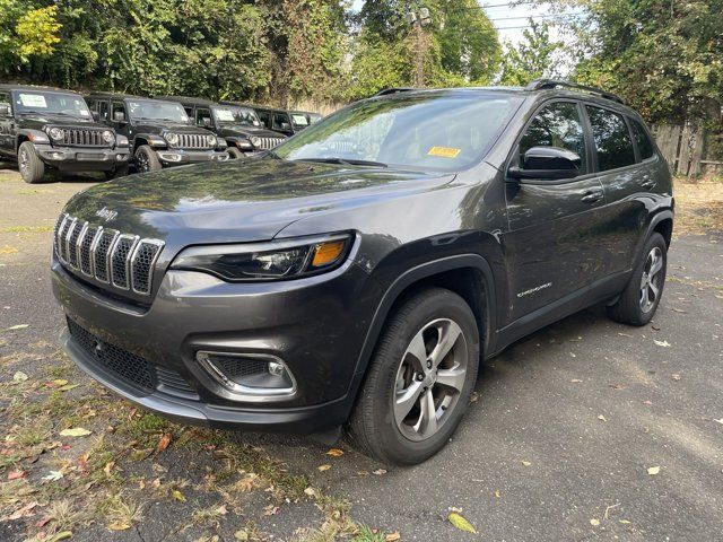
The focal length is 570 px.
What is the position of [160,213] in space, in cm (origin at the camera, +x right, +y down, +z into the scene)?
(-78, -22, 222)

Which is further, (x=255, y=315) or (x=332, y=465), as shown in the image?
(x=332, y=465)

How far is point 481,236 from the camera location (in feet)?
8.94

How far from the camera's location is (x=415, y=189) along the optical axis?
257 cm

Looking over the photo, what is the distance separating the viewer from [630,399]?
136 inches

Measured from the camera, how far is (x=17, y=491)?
7.68ft

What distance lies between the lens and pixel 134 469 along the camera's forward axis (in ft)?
8.29

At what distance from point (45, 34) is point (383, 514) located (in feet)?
61.3

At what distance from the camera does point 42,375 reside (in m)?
3.34

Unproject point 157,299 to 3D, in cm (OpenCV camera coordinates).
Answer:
(-75, 11, 209)

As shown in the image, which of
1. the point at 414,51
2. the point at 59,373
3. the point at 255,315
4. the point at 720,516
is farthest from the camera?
the point at 414,51

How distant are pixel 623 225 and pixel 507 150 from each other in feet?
4.96

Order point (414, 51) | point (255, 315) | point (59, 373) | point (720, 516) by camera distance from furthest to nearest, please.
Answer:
1. point (414, 51)
2. point (59, 373)
3. point (720, 516)
4. point (255, 315)

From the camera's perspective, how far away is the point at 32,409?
2.95 m

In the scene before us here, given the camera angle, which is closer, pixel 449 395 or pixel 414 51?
pixel 449 395

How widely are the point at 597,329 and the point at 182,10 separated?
21.4 m

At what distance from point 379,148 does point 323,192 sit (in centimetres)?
100

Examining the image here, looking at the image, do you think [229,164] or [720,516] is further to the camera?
[229,164]

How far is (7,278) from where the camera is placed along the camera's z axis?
5152 millimetres

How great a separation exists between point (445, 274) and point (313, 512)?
1.20 metres

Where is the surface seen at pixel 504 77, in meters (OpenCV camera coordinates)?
(5.32, -7.22, 21.20)

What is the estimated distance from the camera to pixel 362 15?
98.1ft

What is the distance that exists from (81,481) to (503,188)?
7.79 ft
